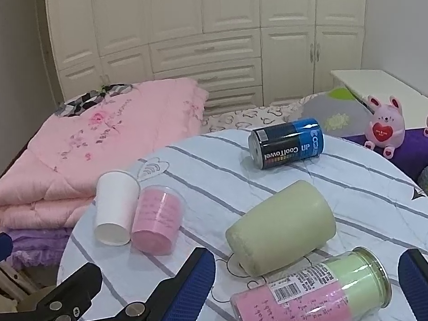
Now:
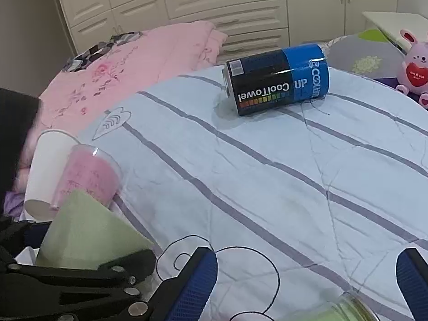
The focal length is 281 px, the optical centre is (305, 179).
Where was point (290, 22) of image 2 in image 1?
[264, 81]
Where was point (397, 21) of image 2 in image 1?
[362, 78]
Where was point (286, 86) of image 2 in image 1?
[295, 149]
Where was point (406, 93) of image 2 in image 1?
[373, 148]
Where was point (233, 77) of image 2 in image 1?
[261, 142]
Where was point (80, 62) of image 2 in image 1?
[73, 108]
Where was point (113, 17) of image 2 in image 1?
[100, 66]
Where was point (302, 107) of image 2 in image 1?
[304, 163]
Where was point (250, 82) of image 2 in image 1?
[272, 146]
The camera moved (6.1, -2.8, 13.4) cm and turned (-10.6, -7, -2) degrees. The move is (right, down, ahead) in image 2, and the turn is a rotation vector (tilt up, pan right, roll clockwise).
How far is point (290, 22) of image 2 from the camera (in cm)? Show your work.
In image 1: (264, 81)
Lens distortion: too large to triangulate
Depth by eye: about 166.0 cm
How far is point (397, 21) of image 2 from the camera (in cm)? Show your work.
In image 1: (362, 78)
Lens distortion: too large to triangulate
Depth by eye: about 128.6 cm
